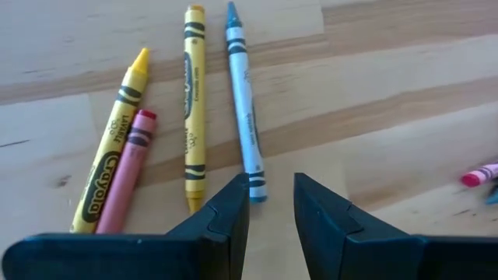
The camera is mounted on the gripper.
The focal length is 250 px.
What's the range from the camera to the yellow crayon @ [90, 205]?
Options: 6.8 centimeters | 9.8 centimeters
9.8 centimeters
Which way is the pink-red crayon @ [113, 217] from the hand, and how far along each of the hand's axes?
Options: right: 6.6 centimeters / down: 0.8 centimeters / back: 1.2 centimeters | left: 6.6 centimeters / down: 0.8 centimeters / back: 1.2 centimeters
left: 6.6 centimeters / down: 0.8 centimeters / back: 1.2 centimeters
how much to nudge the hand left or right for the yellow crayon @ [90, 205]
Options: right: 7.3 centimeters | left: 7.3 centimeters
left: 7.3 centimeters
how about the blue crayon @ [236, 39], up or down from the tool axis in the gripper cam?
Options: up | down
up
Determine the left-right offset of the blue crayon @ [236, 39] from the fingertips.
Left: 1.7 centimeters
What distance is the blue crayon @ [236, 39] from the camera at?
Options: 3.9 centimeters | 6.7 centimeters | 2.3 centimeters | 11.4 centimeters
11.4 centimeters
